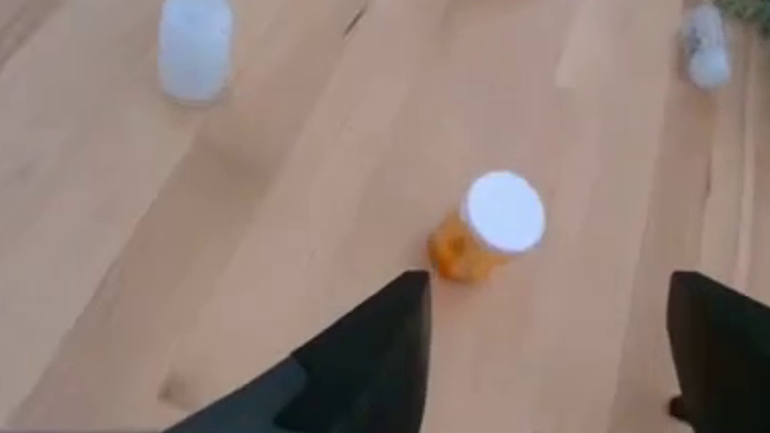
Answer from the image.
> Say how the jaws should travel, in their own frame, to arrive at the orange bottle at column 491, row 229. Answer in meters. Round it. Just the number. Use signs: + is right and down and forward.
[-0.01, 0.08, 0.21]
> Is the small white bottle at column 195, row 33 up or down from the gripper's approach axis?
up
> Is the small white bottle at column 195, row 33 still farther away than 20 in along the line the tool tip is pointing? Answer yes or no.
No
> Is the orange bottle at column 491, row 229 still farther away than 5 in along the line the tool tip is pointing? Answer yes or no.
Yes
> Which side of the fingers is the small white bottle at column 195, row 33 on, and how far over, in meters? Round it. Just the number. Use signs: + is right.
-0.15
